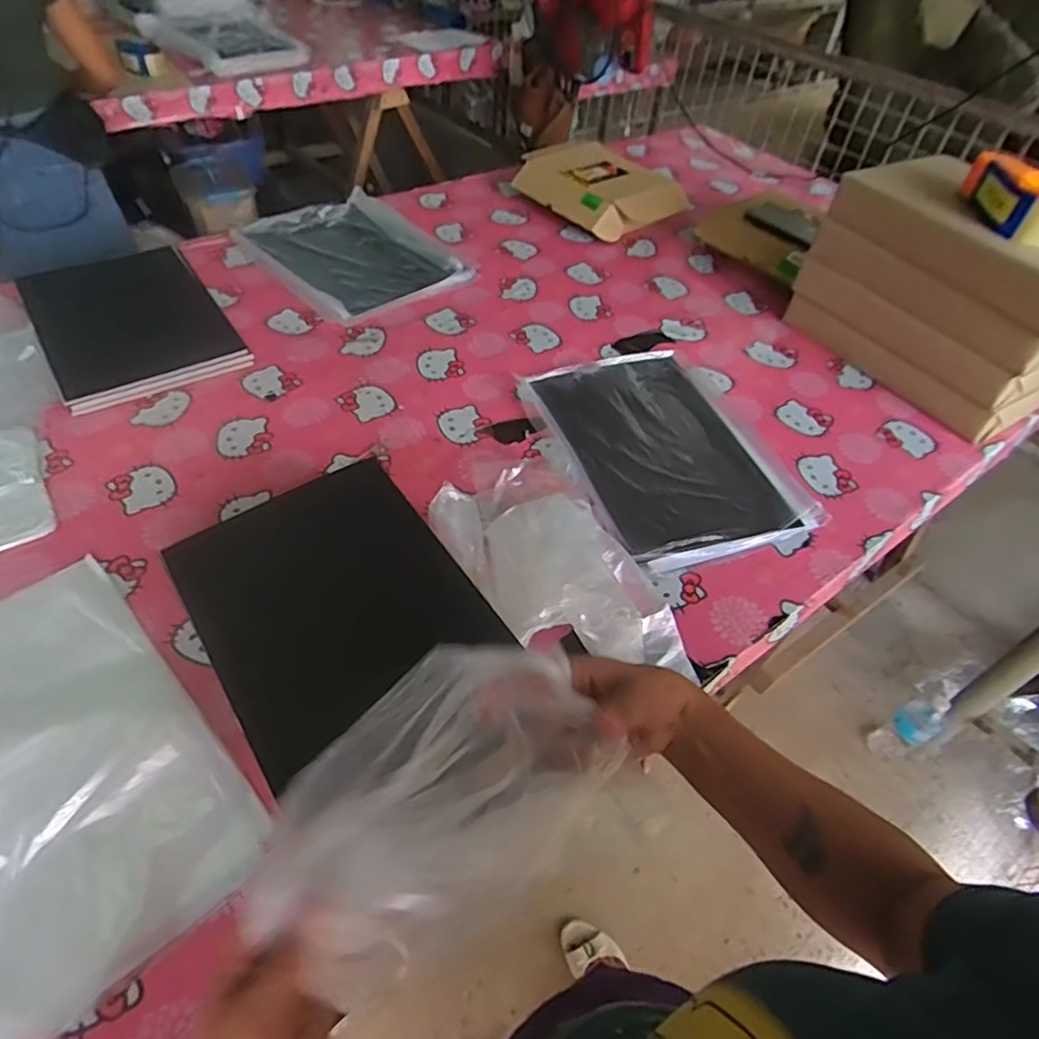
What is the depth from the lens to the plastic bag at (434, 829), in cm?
37.2
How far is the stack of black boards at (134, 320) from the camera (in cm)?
101.2
